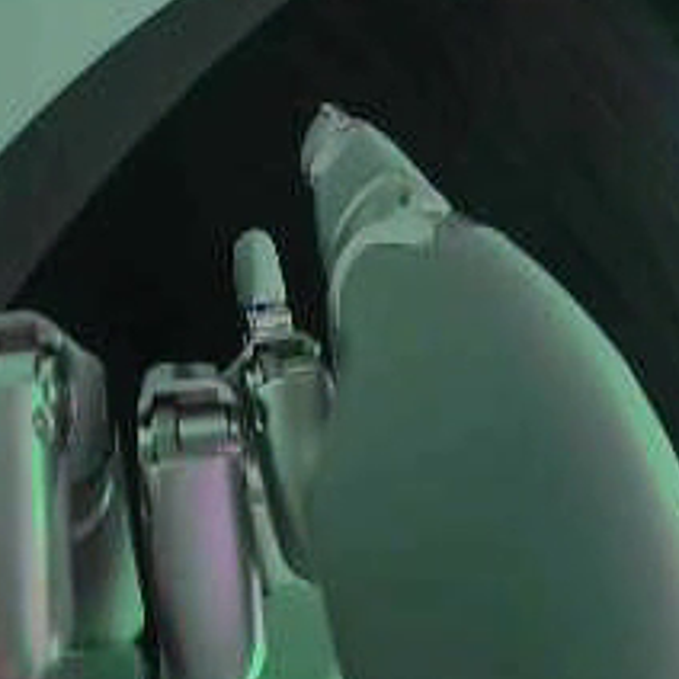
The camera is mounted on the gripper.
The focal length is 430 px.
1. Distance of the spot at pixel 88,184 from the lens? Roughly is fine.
About 30 cm.
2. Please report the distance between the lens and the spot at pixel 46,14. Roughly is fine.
About 16 cm.
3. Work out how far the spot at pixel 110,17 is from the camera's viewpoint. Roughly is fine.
About 21 cm.
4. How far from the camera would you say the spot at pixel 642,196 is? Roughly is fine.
About 116 cm.
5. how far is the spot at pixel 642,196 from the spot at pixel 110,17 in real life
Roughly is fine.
About 149 cm.
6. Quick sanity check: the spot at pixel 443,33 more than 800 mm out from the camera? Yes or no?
Yes.
